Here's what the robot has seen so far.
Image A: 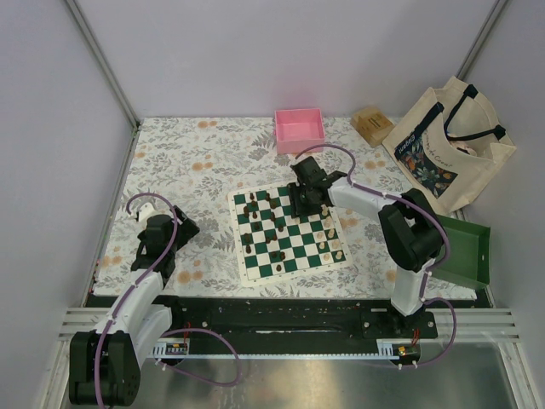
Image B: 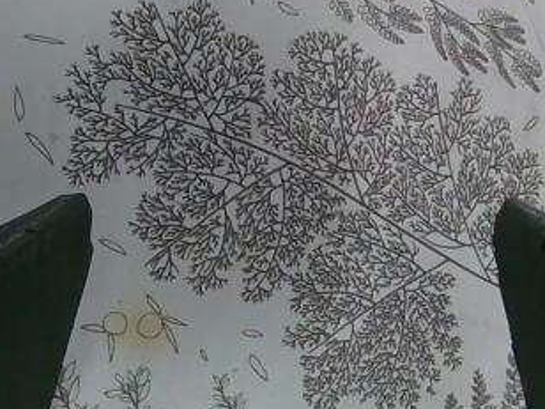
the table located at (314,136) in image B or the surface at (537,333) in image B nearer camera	The surface at (537,333) in image B
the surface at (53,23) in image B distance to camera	17 centimeters
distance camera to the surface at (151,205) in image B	18 centimeters
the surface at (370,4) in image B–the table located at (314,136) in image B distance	4 centimeters
